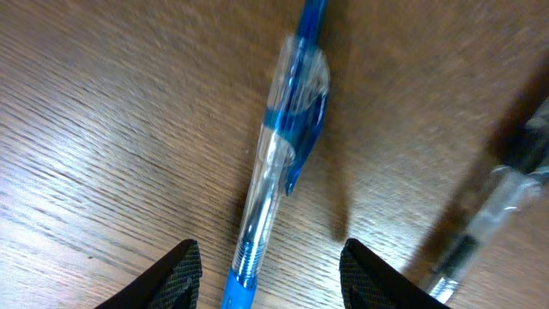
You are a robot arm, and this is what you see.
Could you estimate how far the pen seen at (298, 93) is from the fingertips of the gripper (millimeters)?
55 mm
